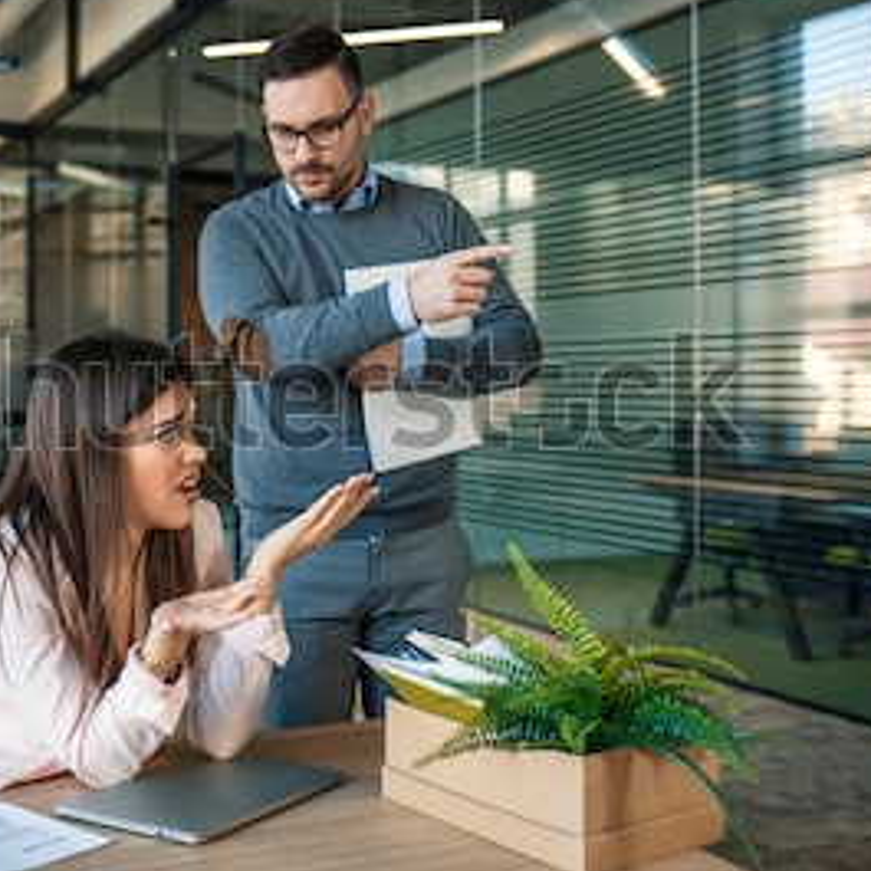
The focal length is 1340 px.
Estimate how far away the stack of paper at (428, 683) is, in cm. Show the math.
Edge pixels: (358, 654), (516, 659)
Physical size ≈ 15.9 cm
Apparent size = sqrt((516 - 358)^2 + (659 - 654)^2) = 158 px
Depth = focal length * physical size / apparent size = 1340 * 15.9 / 158 = 134.8 cm
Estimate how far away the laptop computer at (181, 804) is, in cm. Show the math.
Edge pixels: (56, 813), (342, 776)
Physical size ≈ 29.5 cm
Apparent size = sqrt((342 - 56)^2 + (813 - 776)^2) = 288 px
Depth = focal length * physical size / apparent size = 1340 * 29.5 / 288 = 137.3 cm
